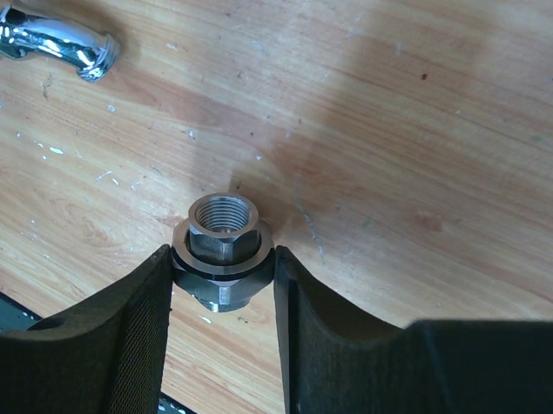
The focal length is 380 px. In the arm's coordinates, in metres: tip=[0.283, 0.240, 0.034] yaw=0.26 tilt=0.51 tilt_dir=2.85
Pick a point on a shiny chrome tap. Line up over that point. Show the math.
Shiny chrome tap: at (12, 32)
Spot straight below the gripper: (226, 255)
Error right in the image ≈ -0.077 m
Error up in the image ≈ 0.077 m
Image right, in the arm's axes = (cos(yaw), sin(yaw)) = (cos(0.26), sin(0.26)) = (0.966, 0.257)
Image up, in the arm's axes = (-sin(yaw), cos(yaw)) = (-0.257, 0.966)
Move = error right * image right + error up * image up = -0.077 * (0.966, 0.257) + 0.077 * (-0.257, 0.966) = (-0.094, 0.055) m
Target = tip + move = (0.283, 0.240) + (-0.094, 0.055) = (0.189, 0.295) m
Length of the move = sqrt((-0.094)^2 + 0.055^2) = 0.109 m
Already lined up (within 0.02 m)? 0.109 >= 0.02, so no
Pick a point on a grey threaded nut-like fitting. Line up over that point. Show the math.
Grey threaded nut-like fitting: at (222, 239)
Spot straight below the gripper: (226, 255)
Error right in the image ≈ 0.006 m
Error up in the image ≈ 0.019 m
Image right, in the arm's axes = (cos(yaw), sin(yaw)) = (cos(0.26), sin(0.26)) = (0.966, 0.257)
Image up, in the arm's axes = (-sin(yaw), cos(yaw)) = (-0.257, 0.966)
Move = error right * image right + error up * image up = 0.006 * (0.966, 0.257) + 0.019 * (-0.257, 0.966) = (0.001, 0.020) m
Target = tip + move = (0.283, 0.240) + (0.001, 0.020) = (0.284, 0.260) m
Length of the move = sqrt(0.001^2 + 0.020^2) = 0.02002 m
Already lined up (within 0.02 m)? 0.02002 >= 0.02, so no
